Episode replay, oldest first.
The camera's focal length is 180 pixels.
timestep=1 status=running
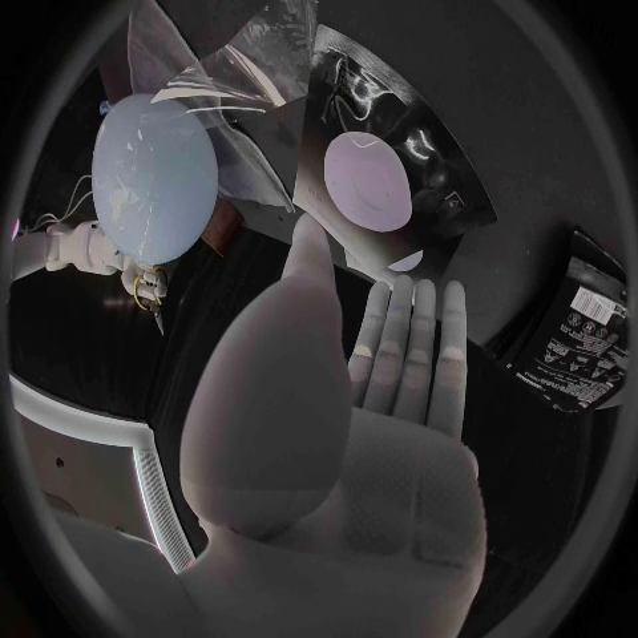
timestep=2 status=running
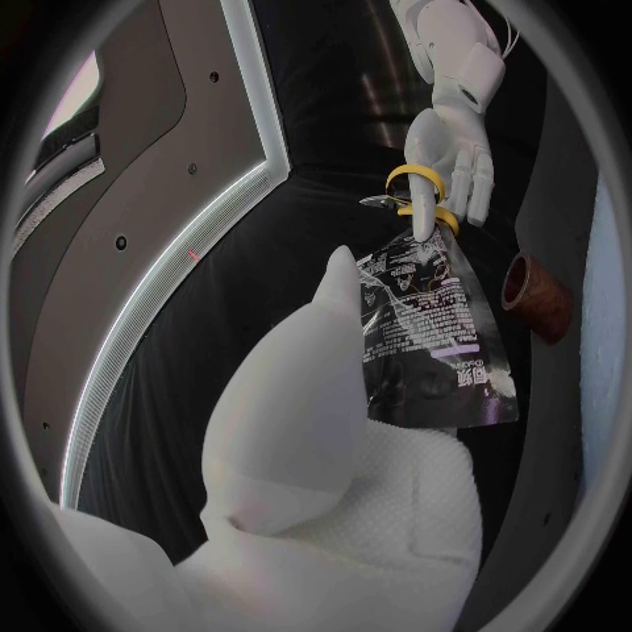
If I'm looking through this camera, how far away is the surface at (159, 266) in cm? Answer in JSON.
{"estimate_cm": 88.2}
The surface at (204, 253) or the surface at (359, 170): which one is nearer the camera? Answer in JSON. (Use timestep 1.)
{"estimate": "surface at (359, 170)"}
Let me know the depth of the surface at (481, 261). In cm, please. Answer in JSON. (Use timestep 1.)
{"estimate_cm": 11.6}
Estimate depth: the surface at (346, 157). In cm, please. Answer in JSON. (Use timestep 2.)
{"estimate_cm": 105.4}
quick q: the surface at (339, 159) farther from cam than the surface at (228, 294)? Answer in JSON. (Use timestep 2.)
{"estimate": true}
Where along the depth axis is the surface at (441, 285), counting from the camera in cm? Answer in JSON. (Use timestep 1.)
{"estimate_cm": 17.7}
